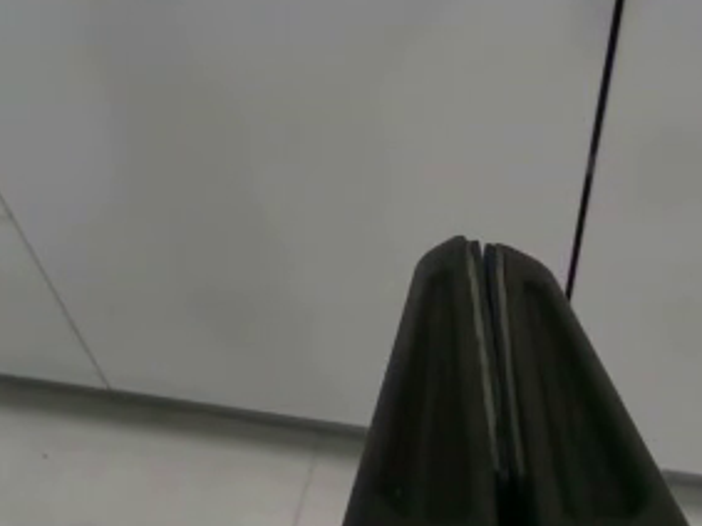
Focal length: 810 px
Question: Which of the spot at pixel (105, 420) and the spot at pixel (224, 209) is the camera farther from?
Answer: The spot at pixel (105, 420).

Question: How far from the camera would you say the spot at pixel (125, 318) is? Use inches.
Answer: 26.8 in.

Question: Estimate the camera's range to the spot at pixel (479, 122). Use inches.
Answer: 18.1 in.

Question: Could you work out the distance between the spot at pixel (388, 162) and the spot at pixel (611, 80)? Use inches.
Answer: 5.6 in.

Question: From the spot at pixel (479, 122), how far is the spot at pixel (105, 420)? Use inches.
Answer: 23.0 in.

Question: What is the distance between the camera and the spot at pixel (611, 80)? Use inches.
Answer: 16.6 in.

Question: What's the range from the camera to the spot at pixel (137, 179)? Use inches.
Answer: 21.7 in.

